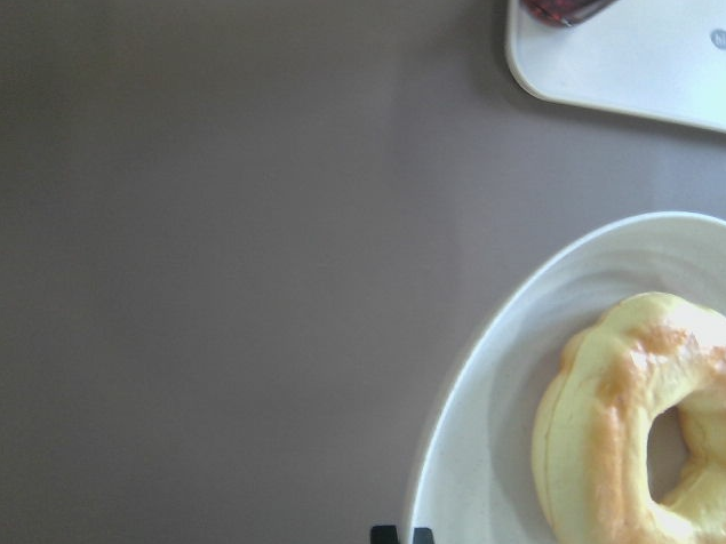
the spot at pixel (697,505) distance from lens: 7.5 inches
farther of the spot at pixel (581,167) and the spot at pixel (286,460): the spot at pixel (581,167)
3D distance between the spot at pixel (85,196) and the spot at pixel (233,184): 3.0 inches
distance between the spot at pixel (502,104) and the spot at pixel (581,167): 3.1 inches
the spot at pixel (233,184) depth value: 11.9 inches
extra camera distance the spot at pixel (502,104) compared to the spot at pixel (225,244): 2.7 inches
